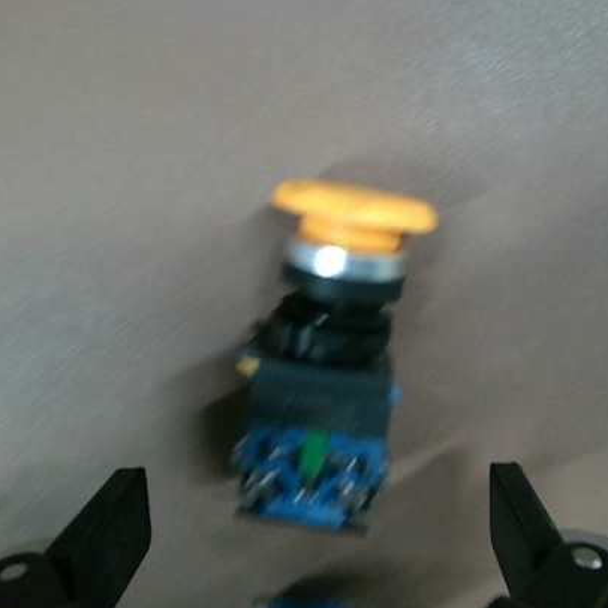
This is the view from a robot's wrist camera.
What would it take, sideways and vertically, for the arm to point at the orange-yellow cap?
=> right 1.2 cm, up 7.3 cm
